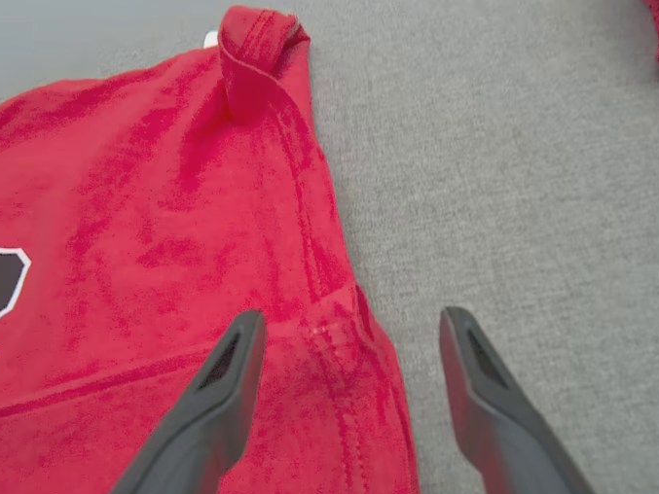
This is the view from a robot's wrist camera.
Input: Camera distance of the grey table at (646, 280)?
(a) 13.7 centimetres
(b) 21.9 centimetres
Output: a
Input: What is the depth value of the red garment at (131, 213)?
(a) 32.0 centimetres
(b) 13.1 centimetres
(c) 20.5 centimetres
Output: c
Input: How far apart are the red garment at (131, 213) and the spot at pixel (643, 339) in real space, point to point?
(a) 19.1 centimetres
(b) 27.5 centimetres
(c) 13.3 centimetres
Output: a
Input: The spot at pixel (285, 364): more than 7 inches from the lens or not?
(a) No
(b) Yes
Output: a
